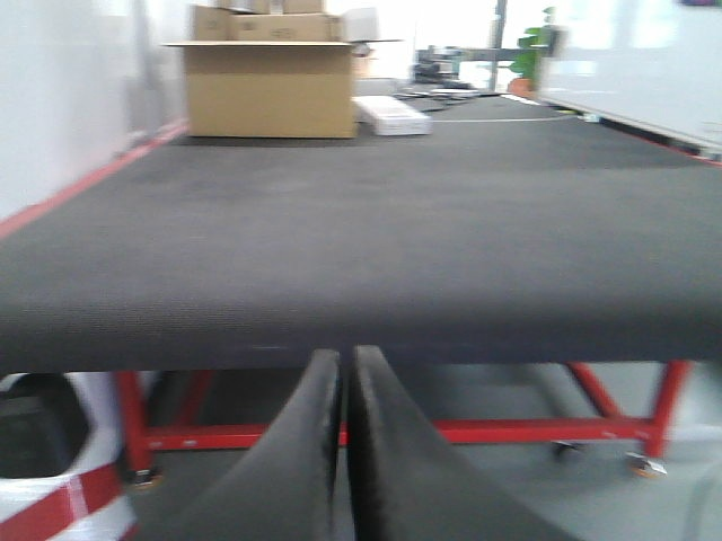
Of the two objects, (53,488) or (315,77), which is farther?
(315,77)

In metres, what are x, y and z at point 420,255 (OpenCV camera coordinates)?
(0.090, 0.013, 0.727)

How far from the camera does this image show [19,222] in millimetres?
854

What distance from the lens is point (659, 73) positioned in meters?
1.545

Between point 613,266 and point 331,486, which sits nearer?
point 331,486

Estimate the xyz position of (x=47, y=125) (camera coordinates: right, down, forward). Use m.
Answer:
(-0.564, -0.223, 1.047)

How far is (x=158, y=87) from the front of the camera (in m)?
1.685

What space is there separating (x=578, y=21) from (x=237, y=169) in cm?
151.6

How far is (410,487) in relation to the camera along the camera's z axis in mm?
69

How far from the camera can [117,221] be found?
33.68 inches

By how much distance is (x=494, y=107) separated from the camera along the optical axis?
7.296ft

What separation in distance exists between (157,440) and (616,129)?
1567 mm

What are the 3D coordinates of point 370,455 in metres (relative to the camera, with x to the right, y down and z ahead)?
(0.003, 0.032, 0.084)

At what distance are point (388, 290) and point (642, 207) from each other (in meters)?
0.534

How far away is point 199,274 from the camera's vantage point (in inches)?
26.41

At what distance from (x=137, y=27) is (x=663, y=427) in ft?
5.292

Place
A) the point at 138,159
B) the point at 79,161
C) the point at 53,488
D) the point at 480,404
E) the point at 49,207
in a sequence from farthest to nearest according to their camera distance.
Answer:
the point at 480,404
the point at 138,159
the point at 79,161
the point at 49,207
the point at 53,488

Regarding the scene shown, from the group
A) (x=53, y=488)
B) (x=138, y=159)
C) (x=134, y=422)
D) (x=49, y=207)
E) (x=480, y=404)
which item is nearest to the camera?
(x=53, y=488)

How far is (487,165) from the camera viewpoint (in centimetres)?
123.3

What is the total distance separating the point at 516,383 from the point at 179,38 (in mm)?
1523

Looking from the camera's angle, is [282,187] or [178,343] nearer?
[178,343]

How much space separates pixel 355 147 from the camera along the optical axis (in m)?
1.443

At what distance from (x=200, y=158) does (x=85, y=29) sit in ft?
1.169
